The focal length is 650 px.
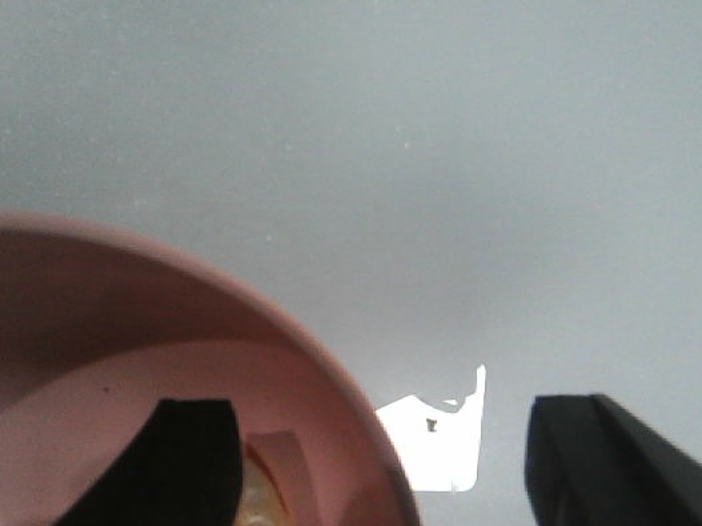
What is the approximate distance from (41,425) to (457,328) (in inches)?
3.93

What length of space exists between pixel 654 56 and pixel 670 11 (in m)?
0.01

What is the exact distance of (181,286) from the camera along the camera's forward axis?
146 millimetres

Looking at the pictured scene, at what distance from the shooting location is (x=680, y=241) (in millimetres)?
169

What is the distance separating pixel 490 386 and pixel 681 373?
5.2 centimetres

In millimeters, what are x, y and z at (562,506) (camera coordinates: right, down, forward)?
(30, 35, 93)

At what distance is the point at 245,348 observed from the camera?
15.2 cm

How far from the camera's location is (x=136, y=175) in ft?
0.51

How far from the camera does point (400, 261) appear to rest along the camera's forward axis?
163 millimetres

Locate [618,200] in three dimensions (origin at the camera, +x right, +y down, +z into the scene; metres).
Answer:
(0.069, -0.016, 0.167)

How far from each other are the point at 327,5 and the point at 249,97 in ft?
0.09

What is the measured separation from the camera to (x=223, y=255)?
159mm

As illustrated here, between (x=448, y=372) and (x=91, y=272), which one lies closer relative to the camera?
(x=91, y=272)

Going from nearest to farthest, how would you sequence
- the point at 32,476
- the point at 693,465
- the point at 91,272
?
the point at 693,465, the point at 91,272, the point at 32,476

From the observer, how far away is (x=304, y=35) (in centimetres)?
15.7

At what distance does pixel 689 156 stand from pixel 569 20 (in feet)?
0.15

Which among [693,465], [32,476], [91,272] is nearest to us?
[693,465]

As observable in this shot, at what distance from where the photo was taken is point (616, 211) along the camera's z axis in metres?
0.17

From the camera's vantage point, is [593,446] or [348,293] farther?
[348,293]

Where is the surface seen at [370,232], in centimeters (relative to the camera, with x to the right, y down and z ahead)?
(0.5, -0.8, 16.2)

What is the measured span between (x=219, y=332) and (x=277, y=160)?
0.04 m

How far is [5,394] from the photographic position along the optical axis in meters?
0.15
